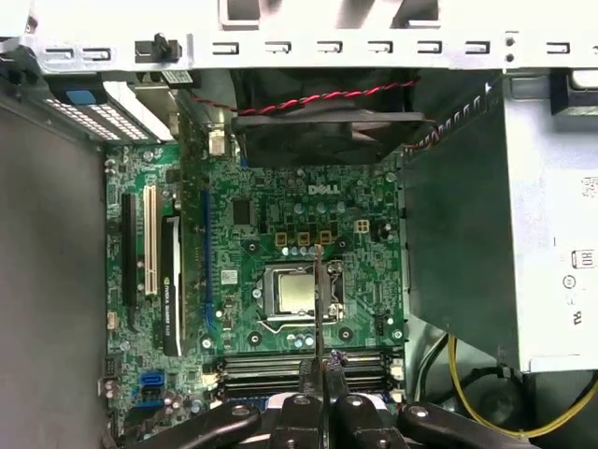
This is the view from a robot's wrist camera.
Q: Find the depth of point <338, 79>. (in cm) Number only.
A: 16.8
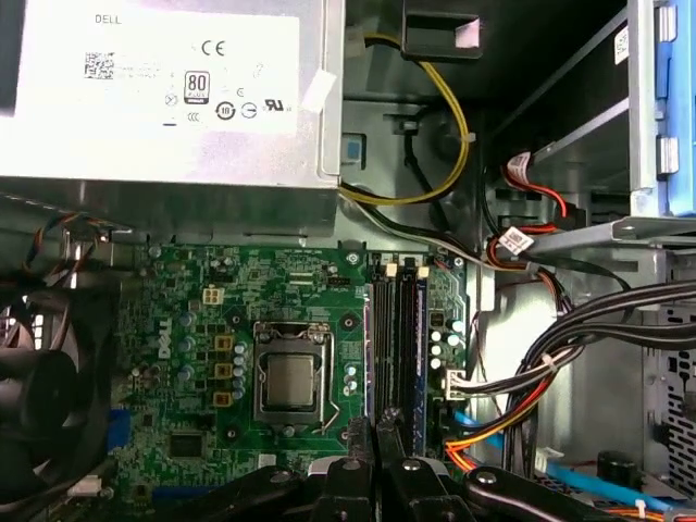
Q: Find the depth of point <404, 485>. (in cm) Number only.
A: 9.5
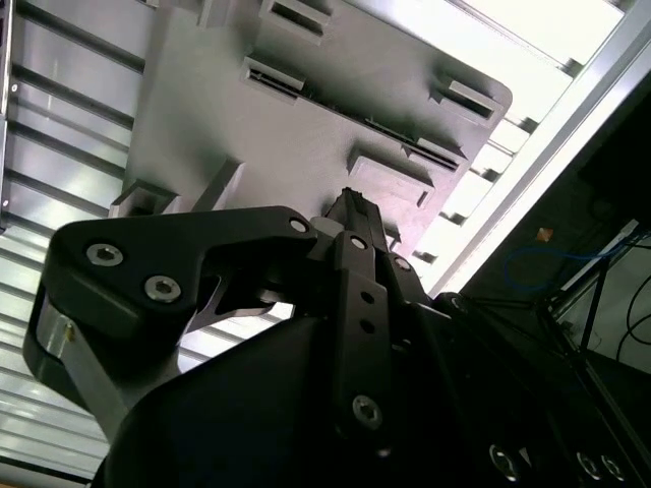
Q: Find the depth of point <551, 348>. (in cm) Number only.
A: 115.8
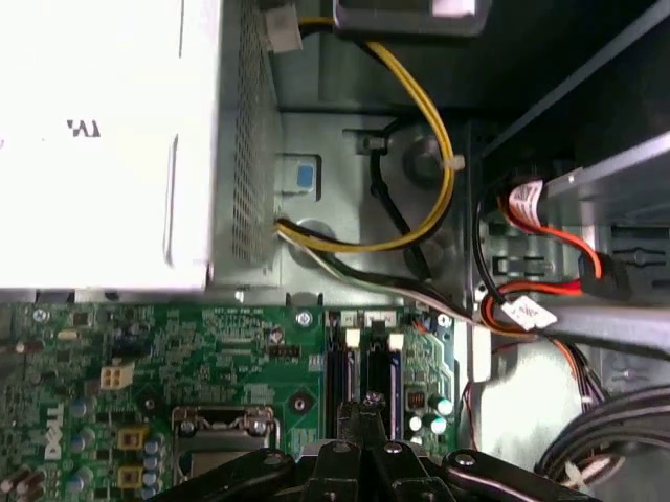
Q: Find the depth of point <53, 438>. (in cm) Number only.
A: 20.4
